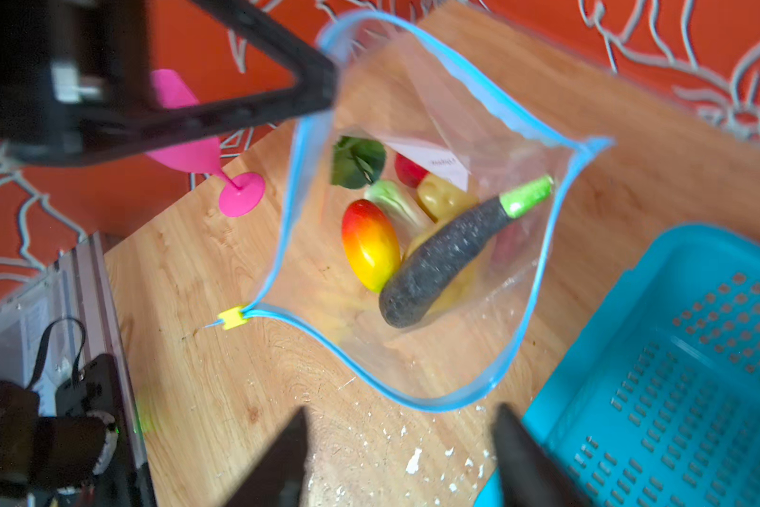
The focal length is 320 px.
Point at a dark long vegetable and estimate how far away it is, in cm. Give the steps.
Position in the image: (443, 254)
Edge pixels: (444, 225), (476, 257)
Size in the image = √((476 - 444)² + (257 - 225)²) = 45 px
Actual size ≈ 2.7 cm
Distance from the camera = focal length × actual size / size in the image = 320 × 2.7 / 45 = 19.2 cm
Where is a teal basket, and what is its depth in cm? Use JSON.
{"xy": [697, 357], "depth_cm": 27.6}
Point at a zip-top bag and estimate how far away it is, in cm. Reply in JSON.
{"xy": [450, 372], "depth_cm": 31.7}
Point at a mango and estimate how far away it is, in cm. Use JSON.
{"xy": [371, 244], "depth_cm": 27.0}
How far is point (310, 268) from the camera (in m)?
0.403
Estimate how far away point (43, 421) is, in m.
0.294
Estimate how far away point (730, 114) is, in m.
0.379
